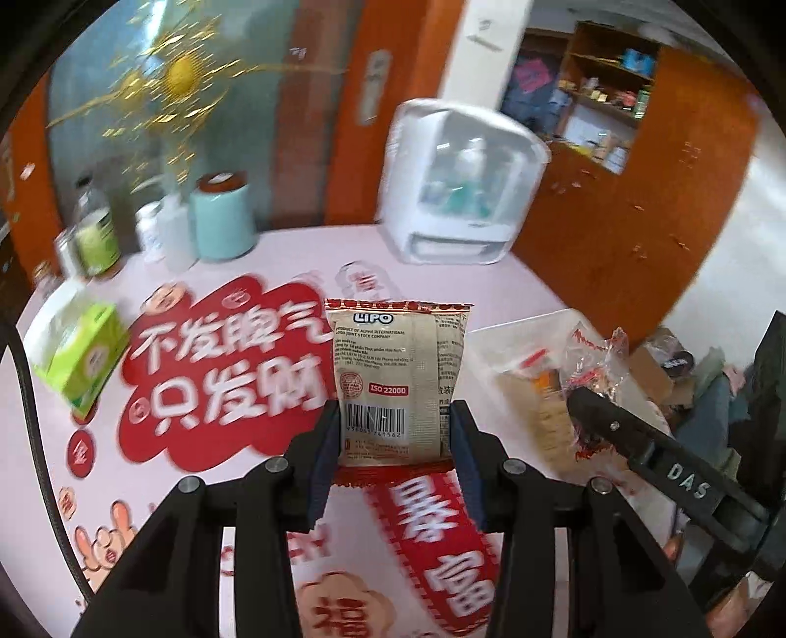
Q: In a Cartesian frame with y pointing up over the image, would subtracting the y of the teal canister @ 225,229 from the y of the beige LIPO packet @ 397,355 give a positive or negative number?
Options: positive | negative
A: negative
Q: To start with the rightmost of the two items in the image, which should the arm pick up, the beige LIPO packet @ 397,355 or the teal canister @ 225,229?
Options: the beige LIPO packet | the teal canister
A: the beige LIPO packet
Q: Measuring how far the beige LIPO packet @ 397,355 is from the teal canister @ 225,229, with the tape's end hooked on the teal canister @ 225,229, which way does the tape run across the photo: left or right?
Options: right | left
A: right
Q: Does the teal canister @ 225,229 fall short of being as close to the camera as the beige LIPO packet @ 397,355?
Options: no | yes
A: yes
